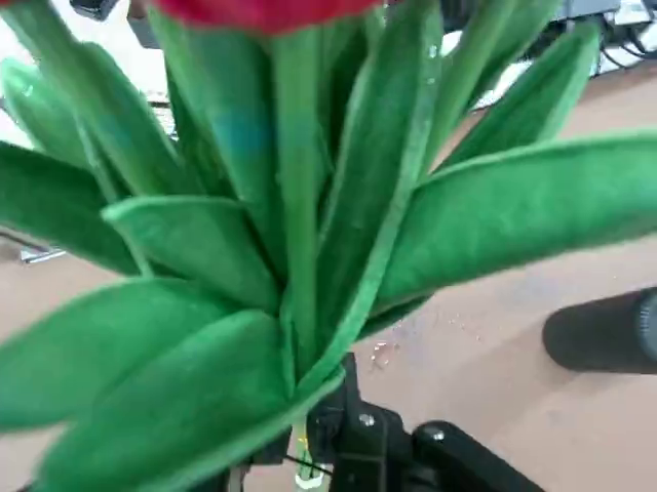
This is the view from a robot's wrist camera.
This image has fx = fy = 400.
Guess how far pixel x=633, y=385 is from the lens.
Depth: 58.1 cm.
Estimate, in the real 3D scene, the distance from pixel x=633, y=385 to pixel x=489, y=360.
They're about 21.6 cm apart.
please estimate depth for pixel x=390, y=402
Pixel x=390, y=402 sits about 56.9 cm away.
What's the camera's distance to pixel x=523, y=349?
Looks like 59.3 cm.
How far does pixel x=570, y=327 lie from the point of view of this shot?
53.1 cm or so.
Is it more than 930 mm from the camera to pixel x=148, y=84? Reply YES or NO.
NO.
